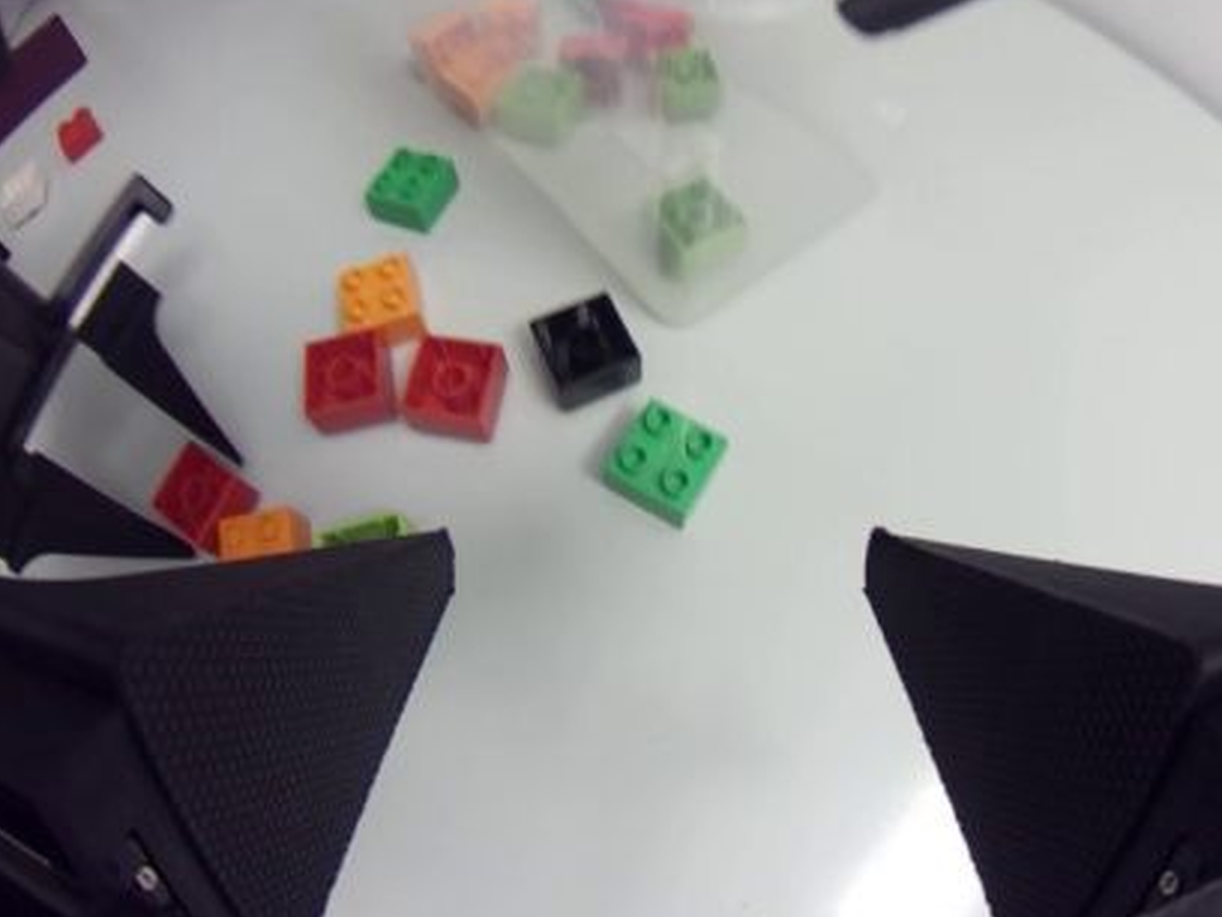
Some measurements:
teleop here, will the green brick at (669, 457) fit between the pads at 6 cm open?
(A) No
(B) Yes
(B) Yes
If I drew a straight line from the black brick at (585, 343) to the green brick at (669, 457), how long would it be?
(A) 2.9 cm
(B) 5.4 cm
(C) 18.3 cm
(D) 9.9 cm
(B) 5.4 cm
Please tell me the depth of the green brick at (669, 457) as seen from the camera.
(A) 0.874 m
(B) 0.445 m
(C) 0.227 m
(C) 0.227 m
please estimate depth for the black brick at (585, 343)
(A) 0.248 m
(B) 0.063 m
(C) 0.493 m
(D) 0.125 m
(A) 0.248 m
